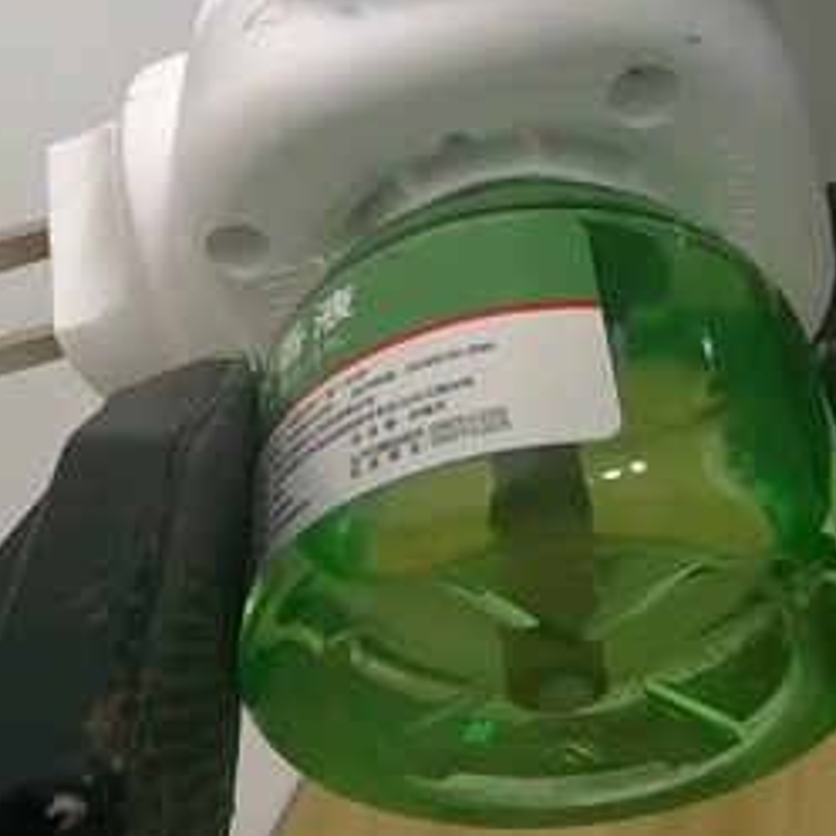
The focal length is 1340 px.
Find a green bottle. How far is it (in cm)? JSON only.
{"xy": [571, 584], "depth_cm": 8.0}
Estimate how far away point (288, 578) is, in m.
0.081
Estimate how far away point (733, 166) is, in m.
0.100
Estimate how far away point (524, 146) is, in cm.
9.7
